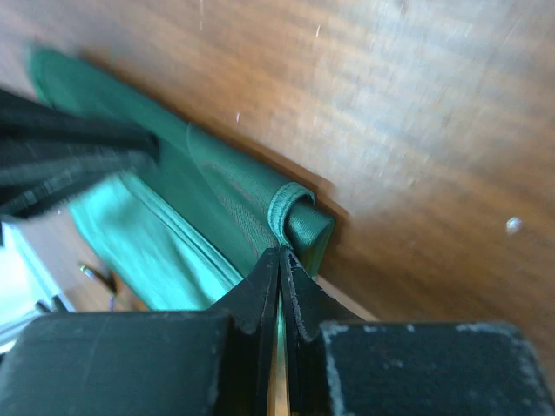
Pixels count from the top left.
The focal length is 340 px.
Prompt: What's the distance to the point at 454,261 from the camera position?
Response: Close to 10.7 cm.

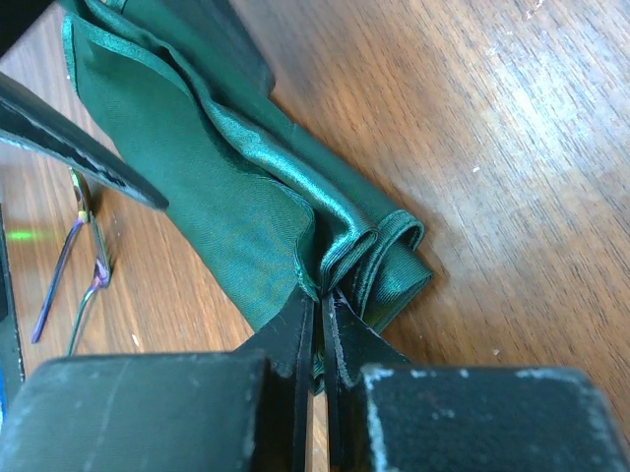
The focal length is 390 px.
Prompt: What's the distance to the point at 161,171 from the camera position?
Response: Close to 20.8 cm.

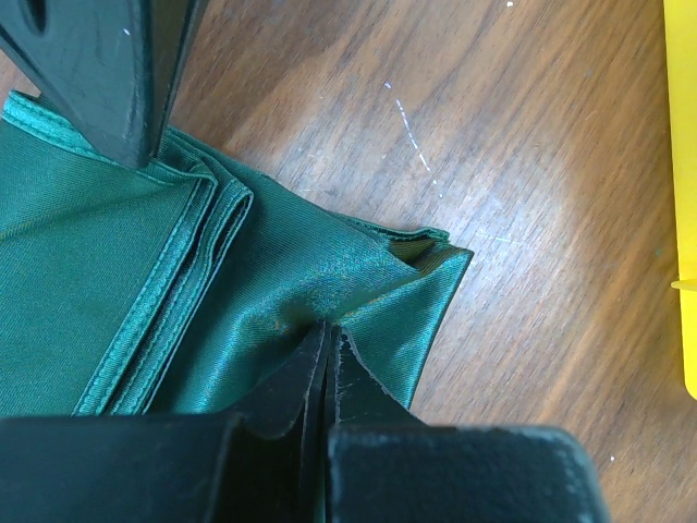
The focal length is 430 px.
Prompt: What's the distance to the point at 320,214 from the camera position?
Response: Close to 13.9 cm.

